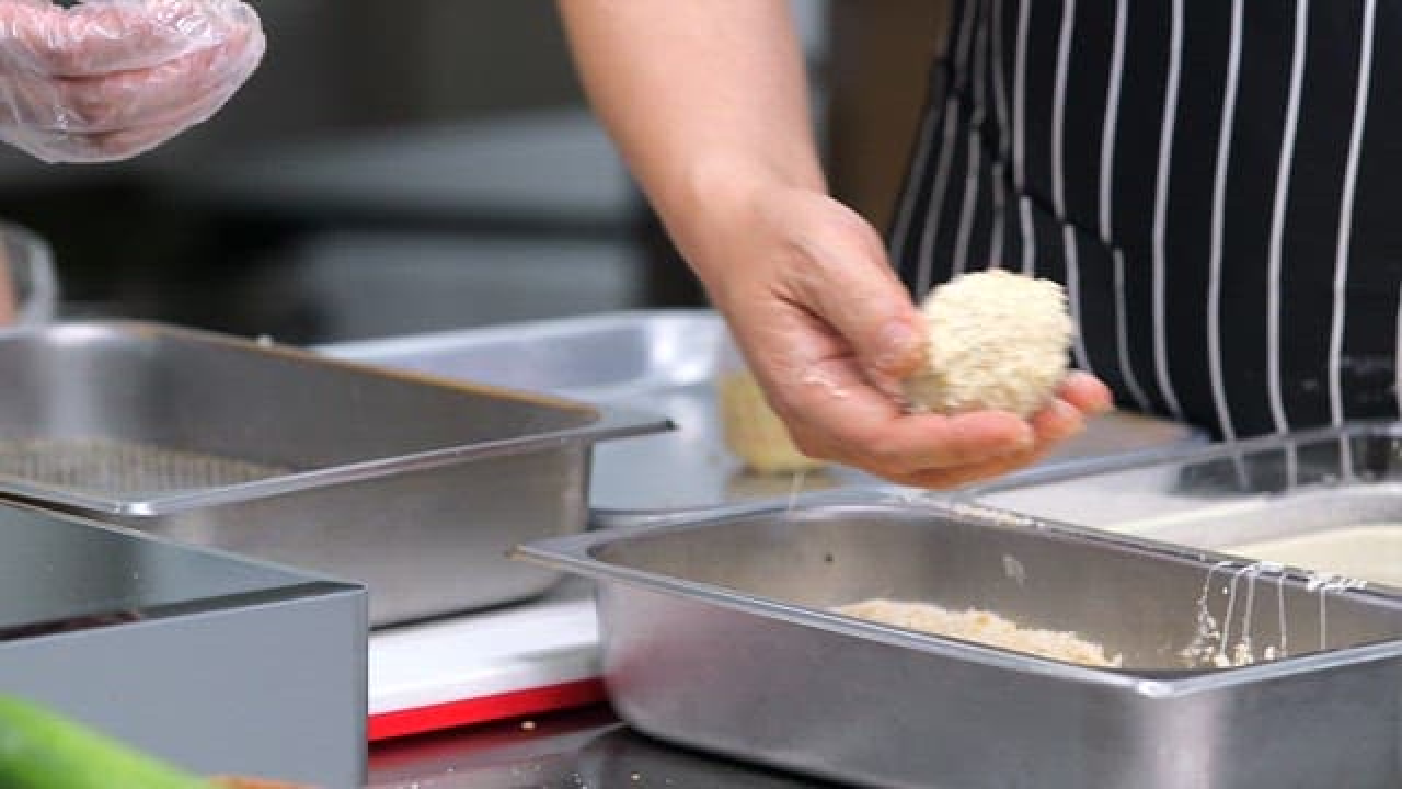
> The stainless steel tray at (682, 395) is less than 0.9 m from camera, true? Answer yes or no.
no
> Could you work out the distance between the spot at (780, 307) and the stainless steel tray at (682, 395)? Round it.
0.5 m
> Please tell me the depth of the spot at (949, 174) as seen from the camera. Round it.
1.9 m
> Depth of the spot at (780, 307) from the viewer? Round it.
1.4 m
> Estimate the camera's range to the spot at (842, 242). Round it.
1.4 m
